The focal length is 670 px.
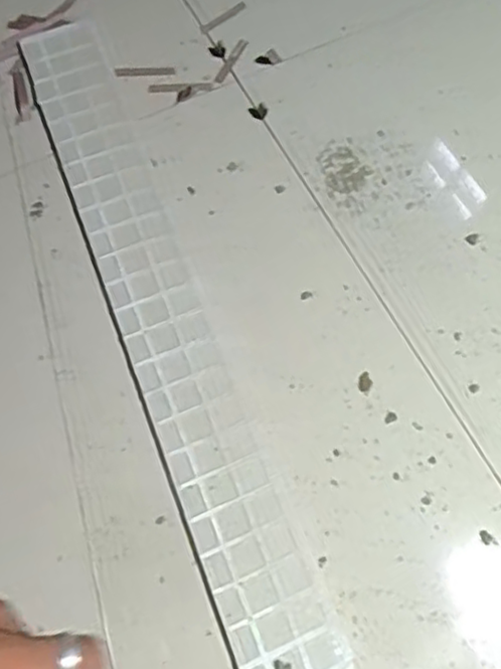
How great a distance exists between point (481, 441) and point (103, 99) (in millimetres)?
445

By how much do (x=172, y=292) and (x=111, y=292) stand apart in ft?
0.165

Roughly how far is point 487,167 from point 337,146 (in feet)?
0.470

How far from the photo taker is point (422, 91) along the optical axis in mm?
630

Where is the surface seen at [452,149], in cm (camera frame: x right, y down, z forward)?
(19.1, -17.5, 61.3)

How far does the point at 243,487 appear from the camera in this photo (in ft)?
1.687

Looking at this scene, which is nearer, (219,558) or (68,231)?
(219,558)

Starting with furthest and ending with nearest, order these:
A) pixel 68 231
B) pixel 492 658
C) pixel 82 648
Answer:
pixel 68 231, pixel 492 658, pixel 82 648

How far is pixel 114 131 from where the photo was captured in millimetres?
597

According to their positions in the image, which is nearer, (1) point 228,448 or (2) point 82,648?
(2) point 82,648

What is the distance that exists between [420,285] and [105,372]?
0.272 metres

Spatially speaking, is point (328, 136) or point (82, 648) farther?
point (328, 136)

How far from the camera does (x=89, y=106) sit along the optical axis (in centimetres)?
60.2

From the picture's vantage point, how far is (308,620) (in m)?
0.494

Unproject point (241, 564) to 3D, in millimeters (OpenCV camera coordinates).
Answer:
(-5, 158, 503)

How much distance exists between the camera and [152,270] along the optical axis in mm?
561

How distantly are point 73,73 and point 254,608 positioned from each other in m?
0.476

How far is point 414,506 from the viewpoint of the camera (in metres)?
0.528

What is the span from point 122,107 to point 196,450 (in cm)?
31.9

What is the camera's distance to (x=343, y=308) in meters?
0.570

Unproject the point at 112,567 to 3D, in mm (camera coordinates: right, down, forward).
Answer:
(-97, 160, 509)

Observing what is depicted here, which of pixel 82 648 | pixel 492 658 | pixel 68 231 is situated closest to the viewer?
pixel 82 648

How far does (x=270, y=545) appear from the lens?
50.7 cm
